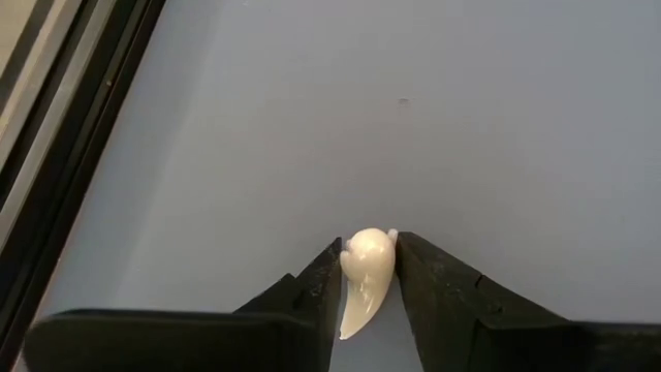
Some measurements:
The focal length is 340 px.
<question>Is the point at (177, 247) more distant from the camera than 300 millimetres?</question>
<answer>no</answer>
<question>From this vantage point, how far off is the point at (210, 64) in millimetres? Digits only.</question>
<answer>119</answer>
<question>Can you tell how far the point at (223, 164) is from the camera in millimetres? Digits only.</question>
<answer>112</answer>
<question>What depth would a depth sensor at the camera report for the point at (167, 259) in millimetres? Digits only.</question>
<answer>108</answer>
<question>Please report the distance between the lens and the point at (548, 99). Measure in millimetres. Digits only.</question>
<answer>104</answer>
<question>So is the point at (24, 298) further from the camera than 50 millimetres, would you say?</question>
<answer>yes</answer>
<question>Distance of the point at (285, 59) from the lens in millimetres? Digits only.</question>
<answer>116</answer>
